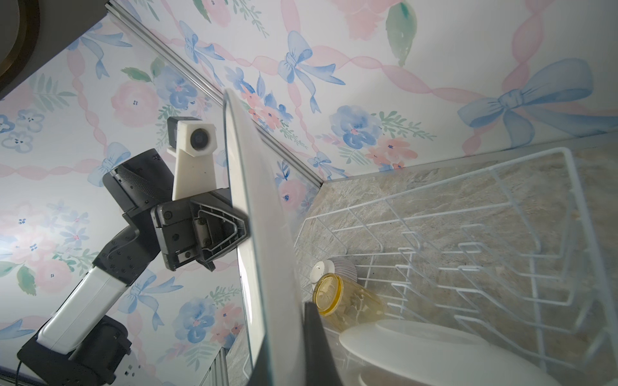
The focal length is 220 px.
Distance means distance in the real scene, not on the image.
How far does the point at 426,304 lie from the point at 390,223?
18.2 centimetres

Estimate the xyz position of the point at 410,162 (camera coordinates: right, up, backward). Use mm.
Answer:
(299, 73, -547)

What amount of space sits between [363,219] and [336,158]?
0.254 m

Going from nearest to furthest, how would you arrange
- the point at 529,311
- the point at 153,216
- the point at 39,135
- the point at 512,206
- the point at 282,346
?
the point at 282,346 → the point at 153,216 → the point at 529,311 → the point at 512,206 → the point at 39,135

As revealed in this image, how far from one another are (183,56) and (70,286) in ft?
2.584

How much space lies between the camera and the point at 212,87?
82.5cm

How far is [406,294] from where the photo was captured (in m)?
0.362

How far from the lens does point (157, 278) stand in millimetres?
739

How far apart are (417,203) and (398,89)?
21.8 centimetres

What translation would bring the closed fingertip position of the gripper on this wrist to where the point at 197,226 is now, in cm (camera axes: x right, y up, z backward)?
(-9.4, 1.9, -12.3)

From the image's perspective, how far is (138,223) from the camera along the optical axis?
0.929 ft

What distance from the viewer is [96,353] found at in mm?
373

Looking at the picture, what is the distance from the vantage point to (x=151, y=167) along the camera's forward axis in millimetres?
273

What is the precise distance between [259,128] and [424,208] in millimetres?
662

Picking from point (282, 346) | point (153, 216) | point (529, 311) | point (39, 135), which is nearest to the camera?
point (282, 346)

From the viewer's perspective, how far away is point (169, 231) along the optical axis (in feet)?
0.705

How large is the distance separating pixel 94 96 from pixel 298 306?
37.07 inches

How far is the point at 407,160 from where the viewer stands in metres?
0.552

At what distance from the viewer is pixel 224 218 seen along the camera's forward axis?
200 mm

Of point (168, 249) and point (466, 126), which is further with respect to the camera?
point (466, 126)

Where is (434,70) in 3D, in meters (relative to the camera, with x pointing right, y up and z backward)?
(0.230, 0.186, -0.351)

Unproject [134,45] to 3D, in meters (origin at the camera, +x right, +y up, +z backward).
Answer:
(-0.548, 0.481, -0.751)

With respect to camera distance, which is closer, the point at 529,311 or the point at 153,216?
the point at 153,216

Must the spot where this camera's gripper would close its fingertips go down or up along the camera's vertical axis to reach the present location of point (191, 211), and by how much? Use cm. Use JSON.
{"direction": "up", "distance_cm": 3.3}

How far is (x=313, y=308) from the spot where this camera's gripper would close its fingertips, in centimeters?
1.3

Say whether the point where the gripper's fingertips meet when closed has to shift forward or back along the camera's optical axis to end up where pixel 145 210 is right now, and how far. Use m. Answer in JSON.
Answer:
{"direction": "forward", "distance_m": 0.180}

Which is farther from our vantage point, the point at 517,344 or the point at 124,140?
the point at 124,140
